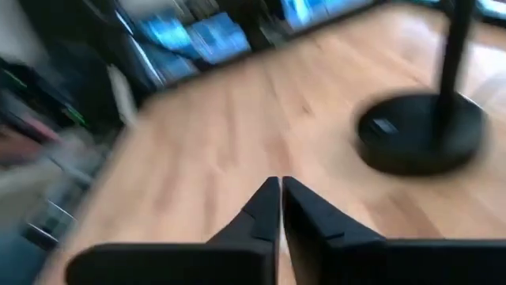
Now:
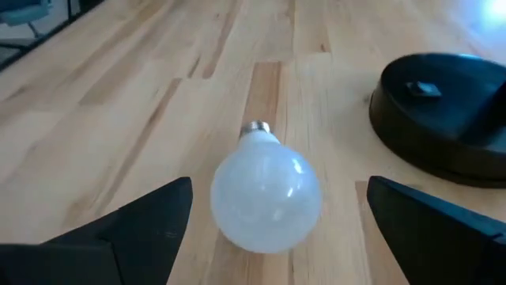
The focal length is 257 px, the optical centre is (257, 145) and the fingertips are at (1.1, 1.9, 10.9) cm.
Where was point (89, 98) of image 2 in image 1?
[157, 207]
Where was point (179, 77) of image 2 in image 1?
[211, 168]
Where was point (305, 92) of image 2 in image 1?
[305, 146]
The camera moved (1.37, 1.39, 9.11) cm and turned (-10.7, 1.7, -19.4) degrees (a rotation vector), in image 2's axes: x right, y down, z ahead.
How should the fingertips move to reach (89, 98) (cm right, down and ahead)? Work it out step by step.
In image 1: (157, 207)
Lens distortion: small
With the camera's turn undone = (157, 207) rotated by (10.7, -1.7, 19.4) degrees = (143, 122)
Disparity in x = 143 − 89 = 54 px
Pixels from centre = 143 − 257 = -114 px
Depth = (focal length × move right − pixels from centre × move ahead) ÷ disparity = (257 × 1.37 − (-114) × 9.11) ÷ 54 = (352.09 − (-1038.54)) ÷ 54 = 1390.63 ÷ 54 = 25.8 cm
Right of the camera ≈ -17.1 cm
Down from the camera ≈ -4.7 cm
Offset = (right, down, depth) − fingertips = (-17.1, -4.7, 25.8) − (1.1, 1.9, 10.9) = (-18.2, -6.6, 14.9) cm
Between the fingers? no
